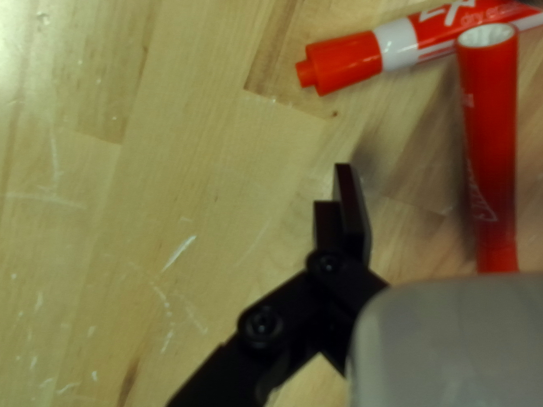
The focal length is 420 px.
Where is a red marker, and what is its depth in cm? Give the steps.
Position in the image: (414, 39)
Endpoints: (424, 11), (438, 56)
Size in pixels = sqrt((438 - 424)**2 + (56 - 11)**2) = 47 px
True size ~ 1.5 cm
Depth = focal length * true size / size in pixels = 420 * 1.5 / 47 = 13.4 cm
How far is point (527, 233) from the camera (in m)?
0.203
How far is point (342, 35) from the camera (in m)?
0.153
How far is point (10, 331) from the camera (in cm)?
18.9
